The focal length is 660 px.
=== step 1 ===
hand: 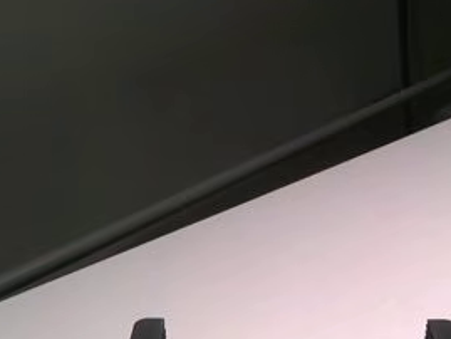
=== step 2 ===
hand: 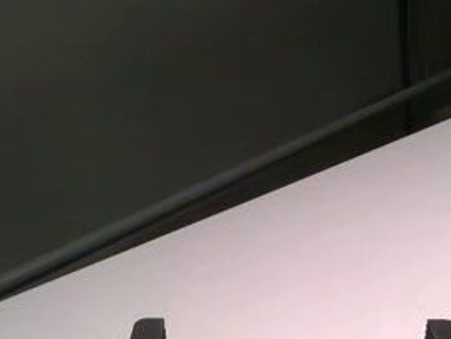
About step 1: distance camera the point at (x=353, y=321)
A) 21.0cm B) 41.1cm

B

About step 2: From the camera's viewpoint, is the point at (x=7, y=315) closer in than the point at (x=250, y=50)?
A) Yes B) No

A

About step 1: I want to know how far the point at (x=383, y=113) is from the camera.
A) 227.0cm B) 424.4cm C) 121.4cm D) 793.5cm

C

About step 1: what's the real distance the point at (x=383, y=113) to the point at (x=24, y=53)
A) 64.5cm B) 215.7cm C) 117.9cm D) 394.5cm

A

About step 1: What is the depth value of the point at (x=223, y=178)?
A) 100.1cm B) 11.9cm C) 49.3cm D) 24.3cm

A

